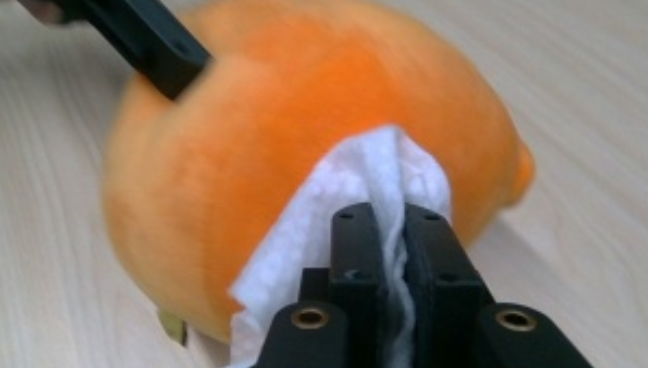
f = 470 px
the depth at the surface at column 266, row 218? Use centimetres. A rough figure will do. 11 cm
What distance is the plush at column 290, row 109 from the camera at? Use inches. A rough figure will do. 5 in
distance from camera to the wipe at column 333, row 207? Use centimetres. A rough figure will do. 10 cm
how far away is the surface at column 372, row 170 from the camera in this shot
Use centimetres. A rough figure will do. 10 cm
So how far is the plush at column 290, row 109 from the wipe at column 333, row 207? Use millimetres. 38 mm
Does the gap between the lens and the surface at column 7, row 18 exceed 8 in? yes
